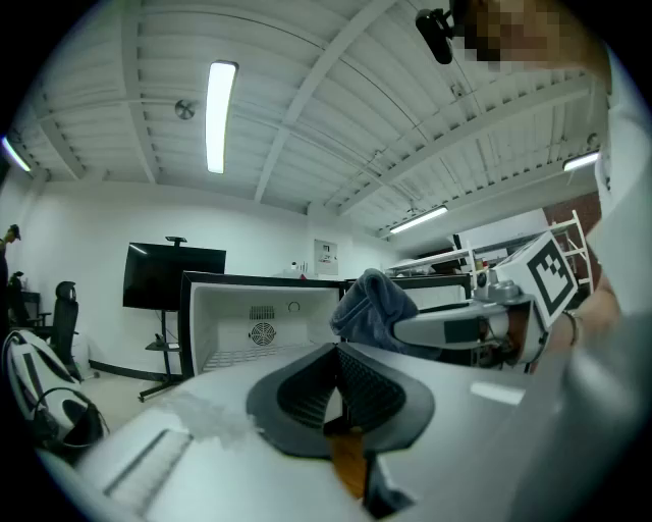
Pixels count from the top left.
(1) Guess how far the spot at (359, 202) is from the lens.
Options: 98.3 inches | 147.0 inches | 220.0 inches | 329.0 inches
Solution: 98.3 inches
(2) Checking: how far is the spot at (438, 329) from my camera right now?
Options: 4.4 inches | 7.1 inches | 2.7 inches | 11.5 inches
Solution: 4.4 inches
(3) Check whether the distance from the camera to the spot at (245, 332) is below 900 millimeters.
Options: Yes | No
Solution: Yes
